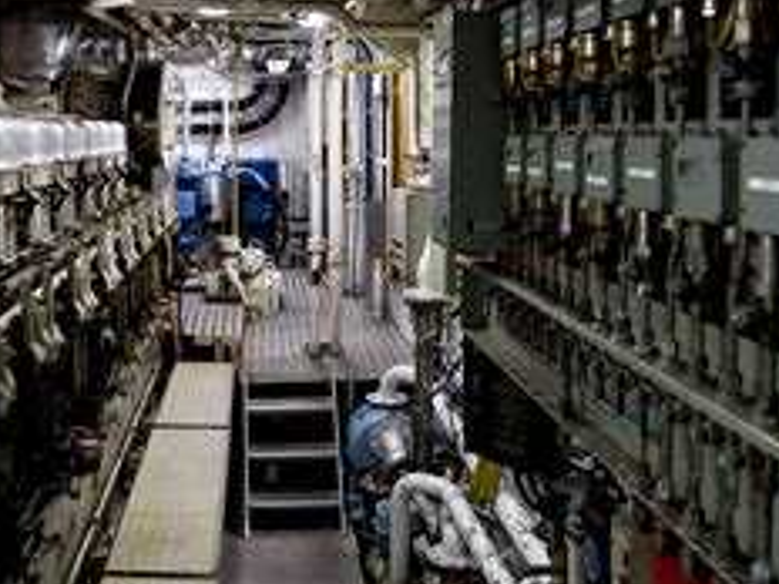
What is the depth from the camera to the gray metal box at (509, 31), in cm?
258.4
